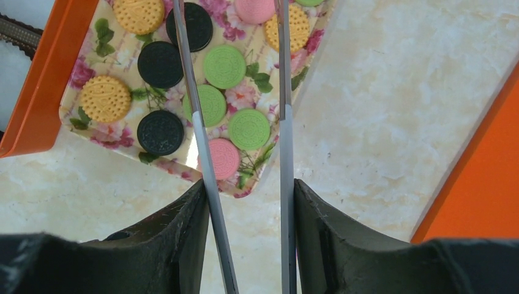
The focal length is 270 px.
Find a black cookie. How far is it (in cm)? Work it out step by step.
Pixel: (159, 64)
Edge pixels: (155, 41), (163, 88)
Size in the image = √((163 - 155)² + (88 - 41)²) = 48 px
Real size ≈ 4.6 cm
Depth = focal length × real size / size in the image = 270 × 4.6 / 48 = 25.9 cm
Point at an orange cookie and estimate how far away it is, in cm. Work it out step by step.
Pixel: (139, 13)
Edge pixels: (115, 17), (163, 17)
Size in the image = 163 - 115 = 48 px
Real size ≈ 4.6 cm
Depth = focal length × real size / size in the image = 270 × 4.6 / 48 = 25.9 cm
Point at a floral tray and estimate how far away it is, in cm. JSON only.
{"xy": [111, 48], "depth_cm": 27.1}
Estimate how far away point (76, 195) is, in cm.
28.4
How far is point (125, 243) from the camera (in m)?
0.064
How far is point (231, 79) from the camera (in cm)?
27.3
